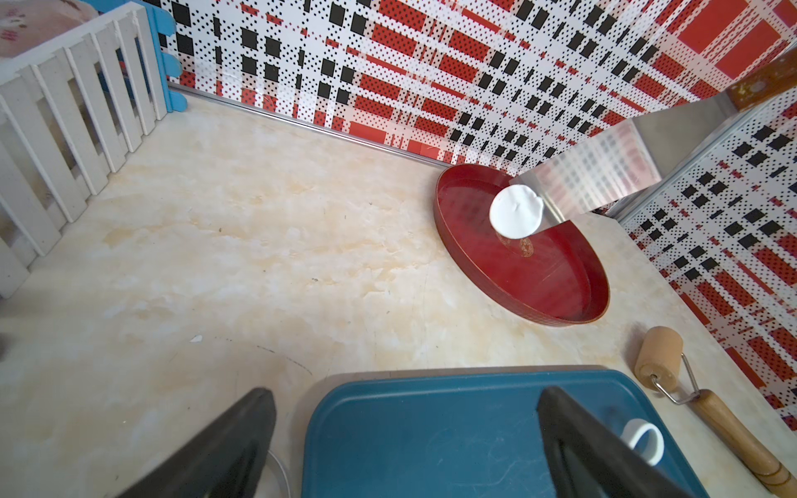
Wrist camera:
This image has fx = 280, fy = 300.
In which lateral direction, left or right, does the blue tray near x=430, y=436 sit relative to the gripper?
right
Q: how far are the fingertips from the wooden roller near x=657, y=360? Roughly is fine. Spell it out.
forty-one centimetres
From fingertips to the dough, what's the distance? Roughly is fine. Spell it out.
thirty-one centimetres
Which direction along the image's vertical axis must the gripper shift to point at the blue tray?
down
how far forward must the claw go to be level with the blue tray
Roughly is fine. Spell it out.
seven centimetres
